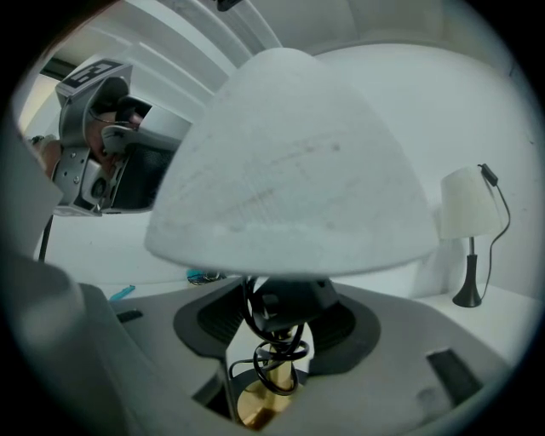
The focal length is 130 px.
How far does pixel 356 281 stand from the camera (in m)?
0.38

